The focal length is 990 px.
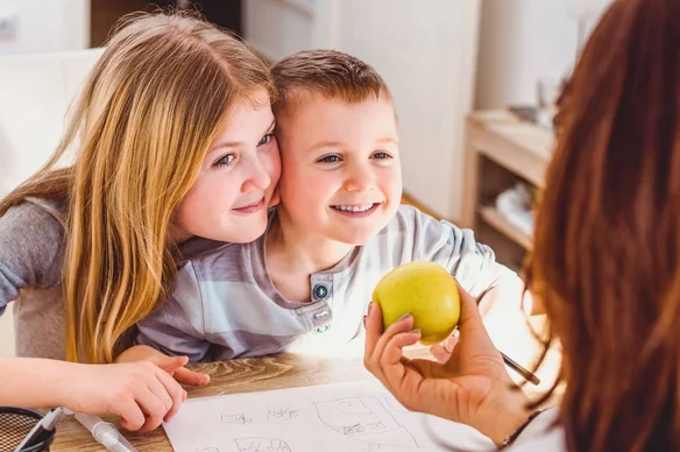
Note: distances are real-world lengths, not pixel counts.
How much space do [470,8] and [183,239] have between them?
2.38 meters

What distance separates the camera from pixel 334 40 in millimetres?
4567

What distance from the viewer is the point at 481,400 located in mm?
990

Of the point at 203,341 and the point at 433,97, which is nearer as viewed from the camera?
the point at 203,341

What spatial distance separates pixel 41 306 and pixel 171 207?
295 mm

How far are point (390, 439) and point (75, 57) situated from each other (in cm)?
91

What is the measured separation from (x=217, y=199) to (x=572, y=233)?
0.64 meters

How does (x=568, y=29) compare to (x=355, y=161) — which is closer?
(x=355, y=161)

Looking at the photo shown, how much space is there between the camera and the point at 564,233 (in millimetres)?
762

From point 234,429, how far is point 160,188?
1.15 ft

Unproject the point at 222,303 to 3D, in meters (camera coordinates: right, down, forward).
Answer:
(-0.16, 0.11, 1.35)

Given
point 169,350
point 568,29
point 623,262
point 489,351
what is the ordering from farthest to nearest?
point 568,29 > point 169,350 > point 489,351 > point 623,262

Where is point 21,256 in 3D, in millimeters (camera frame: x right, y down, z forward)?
(-429, 42, 1330)

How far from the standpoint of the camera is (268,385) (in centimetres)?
121

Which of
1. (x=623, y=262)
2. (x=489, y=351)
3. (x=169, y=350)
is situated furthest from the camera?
(x=169, y=350)

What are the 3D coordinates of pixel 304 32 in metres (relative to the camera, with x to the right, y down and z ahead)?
(-0.18, -0.98, 4.98)

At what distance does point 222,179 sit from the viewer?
129 centimetres

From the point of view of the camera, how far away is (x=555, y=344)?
54.4 inches

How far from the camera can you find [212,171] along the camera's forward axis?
1289mm

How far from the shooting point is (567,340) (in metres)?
0.77

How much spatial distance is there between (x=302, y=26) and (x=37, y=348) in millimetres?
3722

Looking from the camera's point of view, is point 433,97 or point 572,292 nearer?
point 572,292

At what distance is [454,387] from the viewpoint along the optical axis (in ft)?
3.31
